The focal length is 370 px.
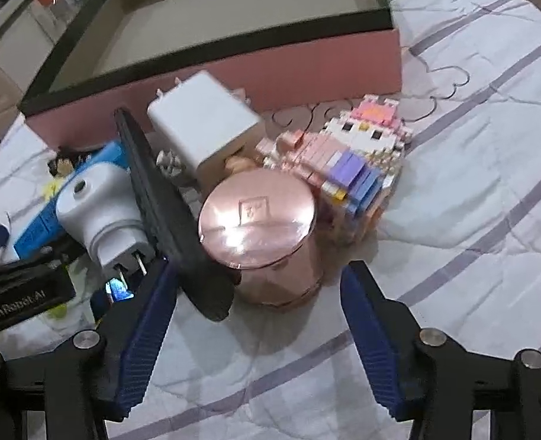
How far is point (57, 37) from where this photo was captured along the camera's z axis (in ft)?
3.146

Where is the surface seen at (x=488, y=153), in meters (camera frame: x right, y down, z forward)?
(0.118, -0.032, 0.169)

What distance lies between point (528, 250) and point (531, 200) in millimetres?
28

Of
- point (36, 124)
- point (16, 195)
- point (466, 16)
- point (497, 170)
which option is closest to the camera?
point (497, 170)

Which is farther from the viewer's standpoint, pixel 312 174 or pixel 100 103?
pixel 100 103

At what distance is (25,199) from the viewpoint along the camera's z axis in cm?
26.1

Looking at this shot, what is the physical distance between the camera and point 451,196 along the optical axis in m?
0.166

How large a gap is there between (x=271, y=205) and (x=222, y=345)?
75 millimetres

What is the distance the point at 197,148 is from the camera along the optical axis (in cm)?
16.2

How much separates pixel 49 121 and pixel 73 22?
130 mm

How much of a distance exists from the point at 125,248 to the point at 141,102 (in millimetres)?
108

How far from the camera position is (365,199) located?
141mm

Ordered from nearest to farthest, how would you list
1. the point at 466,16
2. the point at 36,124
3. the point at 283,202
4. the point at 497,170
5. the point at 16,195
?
the point at 283,202, the point at 497,170, the point at 466,16, the point at 36,124, the point at 16,195

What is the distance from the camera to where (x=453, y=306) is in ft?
0.467

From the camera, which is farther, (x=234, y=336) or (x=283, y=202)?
(x=234, y=336)

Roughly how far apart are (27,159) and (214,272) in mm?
270

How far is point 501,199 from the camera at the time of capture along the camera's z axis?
0.513ft

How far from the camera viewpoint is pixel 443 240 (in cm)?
15.8

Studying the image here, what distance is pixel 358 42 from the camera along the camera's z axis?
17.8 centimetres

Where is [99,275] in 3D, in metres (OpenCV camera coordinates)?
(-0.104, 0.036, 0.205)

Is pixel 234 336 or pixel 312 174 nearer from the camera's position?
pixel 312 174

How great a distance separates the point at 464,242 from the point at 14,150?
39.3 cm

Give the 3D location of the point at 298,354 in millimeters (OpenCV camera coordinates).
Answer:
(13, 59, 154)
